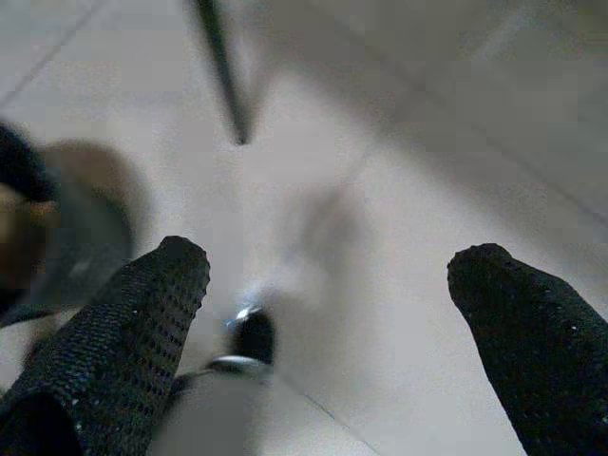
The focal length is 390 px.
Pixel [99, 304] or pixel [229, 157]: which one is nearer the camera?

pixel [99, 304]

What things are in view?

A tiled floor, a thin dark pole, a rounded container-like object, a dark shoe-like shape and two black textured gripper fingers are in view.

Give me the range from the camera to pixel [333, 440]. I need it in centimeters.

58.3

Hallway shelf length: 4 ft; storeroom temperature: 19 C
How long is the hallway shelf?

The hallway shelf is 4 ft long.

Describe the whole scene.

The camera looks down at a light tiled floor, with black mesh-textured gripper fingers at the lower left and lower right. A thin dark pole comes down from the top, and a rounded container-like object sits at the left edge. Near the bottom there is a blurry dark shape that looks like a shoe, and soft shadows fall across the tiles.

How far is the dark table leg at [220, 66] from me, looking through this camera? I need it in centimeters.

42.5

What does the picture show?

It shows a blurry view down to a pale tiled floor between two black textured gripper fingers, with a few dark objects on the left.

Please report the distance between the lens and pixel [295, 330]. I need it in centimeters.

60.5

